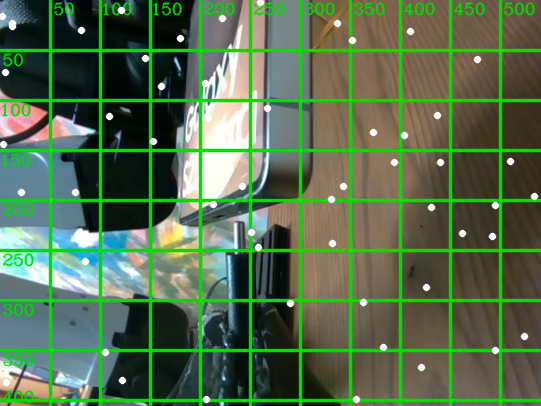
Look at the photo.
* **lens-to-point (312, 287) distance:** 40.0 centimetres
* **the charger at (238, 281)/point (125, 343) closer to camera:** the charger at (238, 281)
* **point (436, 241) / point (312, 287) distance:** 15.6 centimetres
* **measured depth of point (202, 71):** 11.3 centimetres
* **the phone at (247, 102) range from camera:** 7.3 centimetres
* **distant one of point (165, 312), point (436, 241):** point (165, 312)
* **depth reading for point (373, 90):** 44.4 centimetres
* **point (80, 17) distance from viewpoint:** 13.8 centimetres
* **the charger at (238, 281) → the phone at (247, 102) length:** 4.0 centimetres
